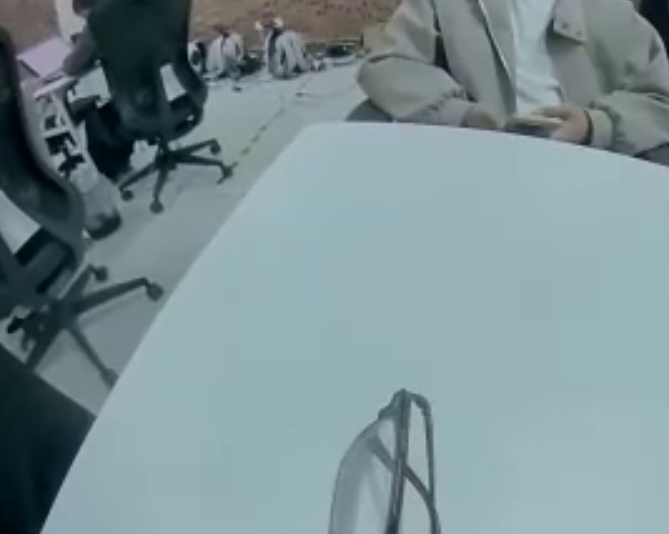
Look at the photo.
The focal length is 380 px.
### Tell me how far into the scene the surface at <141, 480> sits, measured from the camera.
About 14.3 centimeters.

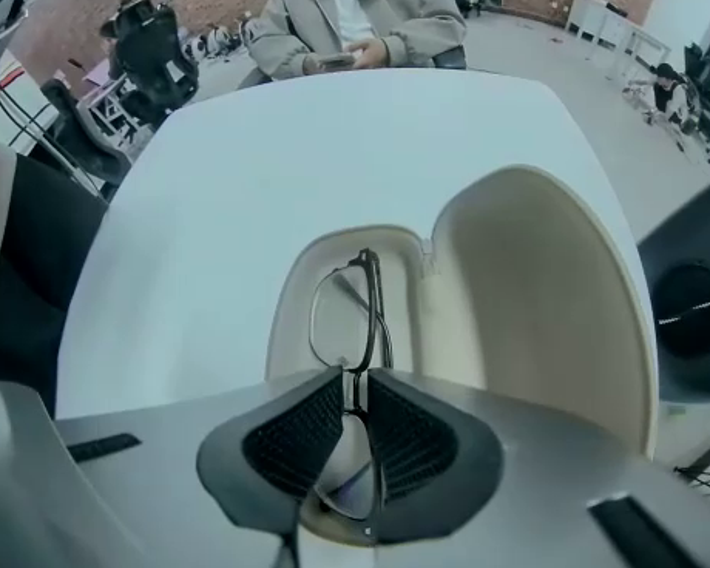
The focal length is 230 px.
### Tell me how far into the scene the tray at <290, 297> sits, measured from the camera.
About 15.0 centimeters.

